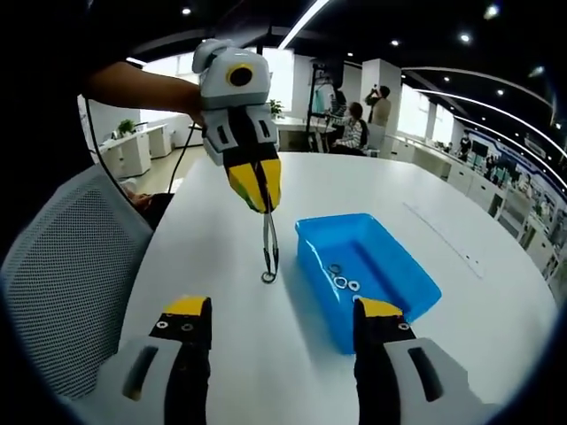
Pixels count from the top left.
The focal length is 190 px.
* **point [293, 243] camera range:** 28.2 centimeters.
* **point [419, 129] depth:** 396.6 centimeters.
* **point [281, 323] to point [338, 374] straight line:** 8.1 centimeters.
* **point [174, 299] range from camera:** 17.6 centimeters.
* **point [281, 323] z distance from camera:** 17.1 centimeters.
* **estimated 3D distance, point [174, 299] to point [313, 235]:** 19.6 centimeters.
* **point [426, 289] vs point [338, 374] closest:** Point [338, 374].
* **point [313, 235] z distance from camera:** 25.1 centimeters.
